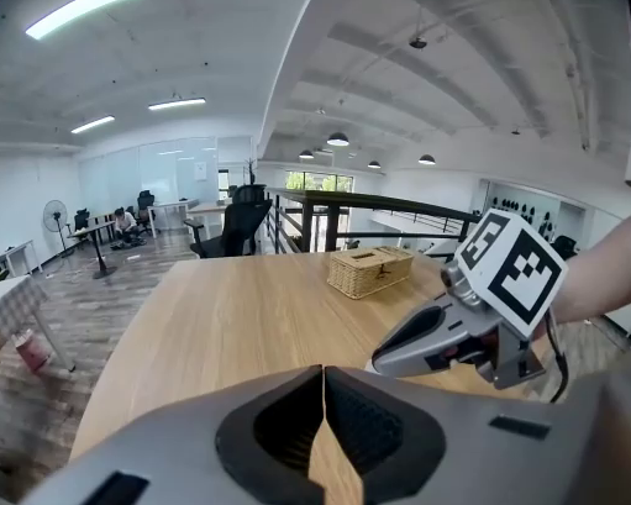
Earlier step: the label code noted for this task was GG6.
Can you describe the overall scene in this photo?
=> The photo shows a bright, open indoor space with white walls, desks and dark office chairs. In front is a wooden table with a woven basket on it, and a second gripper with black-and-white square markers reaches in from the right. A person is low down in the background on the left, near a standing fan.
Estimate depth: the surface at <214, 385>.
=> 0.23 metres.
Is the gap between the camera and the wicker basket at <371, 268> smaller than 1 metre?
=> Yes.
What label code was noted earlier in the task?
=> The label code noted earlier was GG6.
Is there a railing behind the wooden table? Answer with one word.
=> Yes
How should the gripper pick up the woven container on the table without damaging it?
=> Grip it gently, without crushing it.
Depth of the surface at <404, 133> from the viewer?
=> 5.56 metres.
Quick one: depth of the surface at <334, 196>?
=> 1.06 metres.
